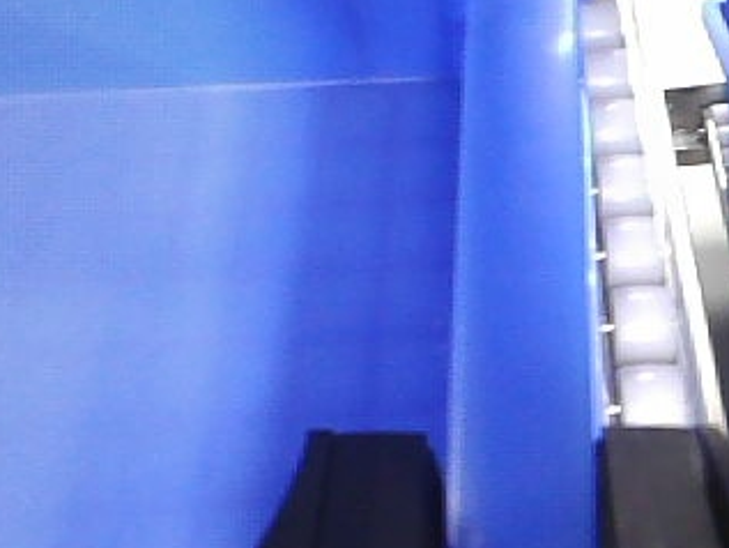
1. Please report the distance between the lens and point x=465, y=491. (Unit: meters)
about 0.107 meters
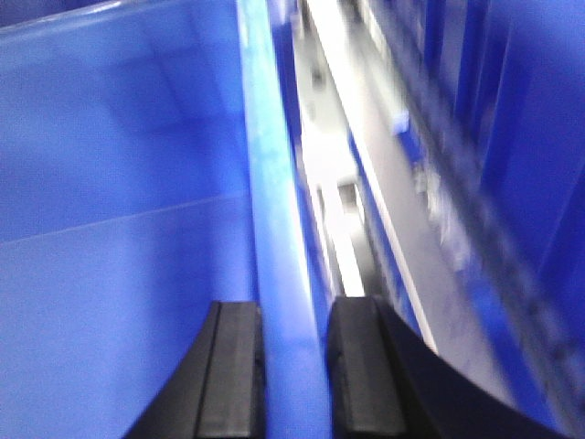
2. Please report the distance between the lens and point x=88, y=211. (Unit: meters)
about 0.338 meters
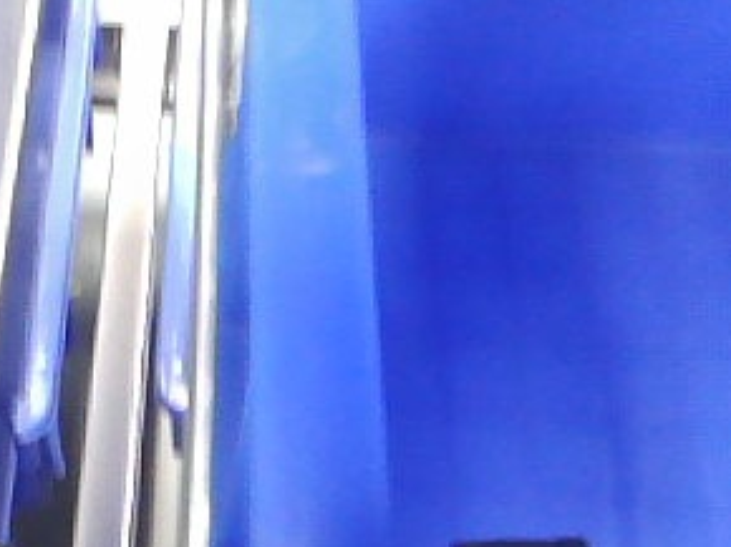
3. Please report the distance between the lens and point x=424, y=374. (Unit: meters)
about 0.332 meters
